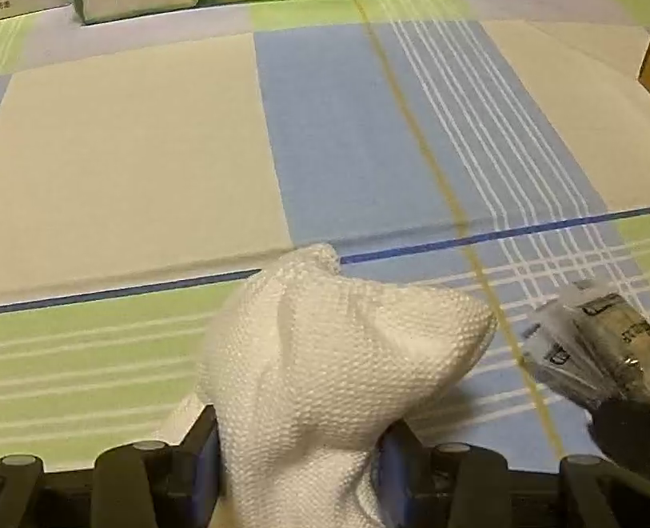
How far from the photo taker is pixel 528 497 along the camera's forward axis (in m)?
0.090

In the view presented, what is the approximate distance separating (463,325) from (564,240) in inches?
5.28

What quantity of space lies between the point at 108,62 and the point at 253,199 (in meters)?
0.141

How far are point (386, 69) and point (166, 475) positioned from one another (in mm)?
261

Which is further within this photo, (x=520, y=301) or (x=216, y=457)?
(x=520, y=301)

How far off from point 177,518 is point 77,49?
304mm

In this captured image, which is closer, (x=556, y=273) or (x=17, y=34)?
(x=556, y=273)

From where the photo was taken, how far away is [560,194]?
25.7cm

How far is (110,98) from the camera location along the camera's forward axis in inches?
11.31

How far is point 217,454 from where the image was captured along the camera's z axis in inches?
4.83

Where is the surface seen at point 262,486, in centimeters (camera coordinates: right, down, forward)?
(-1.4, 4.9, 12.6)

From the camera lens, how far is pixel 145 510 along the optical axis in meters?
0.078

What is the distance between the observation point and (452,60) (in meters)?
0.321

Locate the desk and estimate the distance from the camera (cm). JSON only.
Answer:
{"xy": [129, 153], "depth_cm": 26.1}

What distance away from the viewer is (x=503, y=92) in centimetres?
30.5

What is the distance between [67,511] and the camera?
8.9 cm

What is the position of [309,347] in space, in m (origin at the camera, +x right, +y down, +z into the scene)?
(-0.003, 0.018, 0.125)

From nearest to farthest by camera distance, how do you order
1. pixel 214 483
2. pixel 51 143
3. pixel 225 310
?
pixel 214 483 → pixel 225 310 → pixel 51 143
